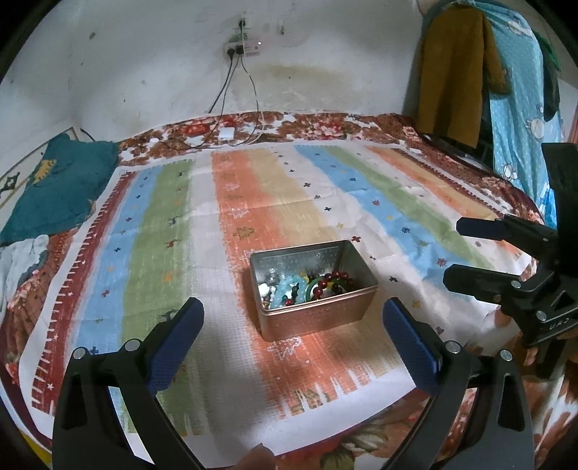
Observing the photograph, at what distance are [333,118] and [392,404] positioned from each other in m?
1.247

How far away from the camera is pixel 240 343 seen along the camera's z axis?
0.245m

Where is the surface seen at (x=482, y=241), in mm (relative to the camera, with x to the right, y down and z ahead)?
(497, 7, 425)

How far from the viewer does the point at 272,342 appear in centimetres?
25.4

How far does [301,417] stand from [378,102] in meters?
1.552

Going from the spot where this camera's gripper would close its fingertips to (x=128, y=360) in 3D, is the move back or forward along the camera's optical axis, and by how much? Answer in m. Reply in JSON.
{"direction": "back", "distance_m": 0.076}

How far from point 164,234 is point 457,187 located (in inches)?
38.98

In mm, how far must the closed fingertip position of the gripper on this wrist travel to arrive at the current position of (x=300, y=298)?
168

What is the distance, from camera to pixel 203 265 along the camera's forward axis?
343 millimetres

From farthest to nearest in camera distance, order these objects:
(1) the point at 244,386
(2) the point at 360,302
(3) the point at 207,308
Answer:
(3) the point at 207,308 > (2) the point at 360,302 > (1) the point at 244,386

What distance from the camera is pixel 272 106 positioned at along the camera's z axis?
3.405 feet

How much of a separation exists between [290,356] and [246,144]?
0.802 m

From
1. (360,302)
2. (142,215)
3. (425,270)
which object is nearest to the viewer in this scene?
(360,302)

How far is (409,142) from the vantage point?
41.58 inches

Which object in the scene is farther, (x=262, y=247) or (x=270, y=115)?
(x=270, y=115)

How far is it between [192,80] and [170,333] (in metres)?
1.183

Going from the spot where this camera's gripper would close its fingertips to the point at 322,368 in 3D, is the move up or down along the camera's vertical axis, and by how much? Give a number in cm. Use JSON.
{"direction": "down", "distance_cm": 11.3}

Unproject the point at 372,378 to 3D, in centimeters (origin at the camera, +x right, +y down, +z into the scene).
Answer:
(9.2, 16.2, 20.8)

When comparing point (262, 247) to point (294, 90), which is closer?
point (262, 247)

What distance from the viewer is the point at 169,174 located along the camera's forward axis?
611mm

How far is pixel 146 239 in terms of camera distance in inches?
14.96

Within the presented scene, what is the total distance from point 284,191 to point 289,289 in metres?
0.305

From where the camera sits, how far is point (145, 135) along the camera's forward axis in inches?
33.12

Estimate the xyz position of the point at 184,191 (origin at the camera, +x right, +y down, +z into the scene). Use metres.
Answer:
(-0.287, -0.125, 0.531)

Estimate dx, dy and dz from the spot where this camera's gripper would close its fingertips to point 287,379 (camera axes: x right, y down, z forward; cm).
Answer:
(-0.6, 12.1, 8.0)

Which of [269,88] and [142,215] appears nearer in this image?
[142,215]

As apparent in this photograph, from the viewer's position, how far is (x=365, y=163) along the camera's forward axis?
753 millimetres
